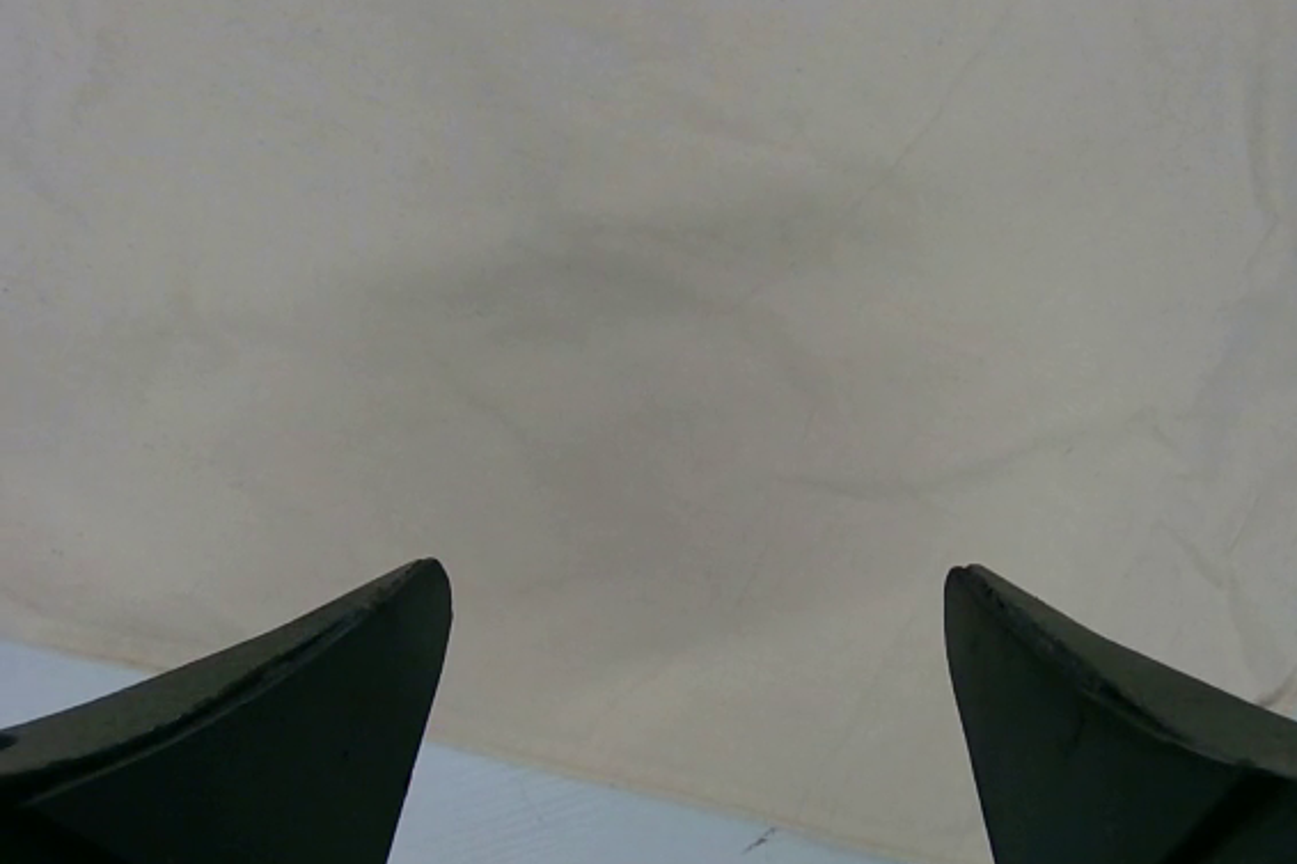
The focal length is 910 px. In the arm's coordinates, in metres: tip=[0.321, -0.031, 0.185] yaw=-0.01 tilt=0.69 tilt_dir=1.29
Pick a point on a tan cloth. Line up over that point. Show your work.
Tan cloth: pixel (704, 283)
Spot straight below the gripper: (617, 420)
Gap right in the image ≈ 0.030 m
Gap up in the image ≈ 0.045 m
Image right, in the arm's axes = (cos(yaw), sin(yaw)) = (cos(-0.01), sin(-0.01)) = (1.000, -0.010)
Image up, in the arm's axes = (-sin(yaw), cos(yaw)) = (0.010, 1.000)
Move = gap right × image right + gap up × image up = 0.030 × (1.000, -0.010) + 0.045 × (0.010, 1.000) = (0.030, 0.045) m
New position = tip + move = (0.321, -0.031) + (0.030, 0.045) = (0.351, 0.014) m
Distance to move = √(0.030² + 0.045²) = 0.054 m
Lined up before the move (within 0.02 m)? 0.054 ≥ 0.02, so no
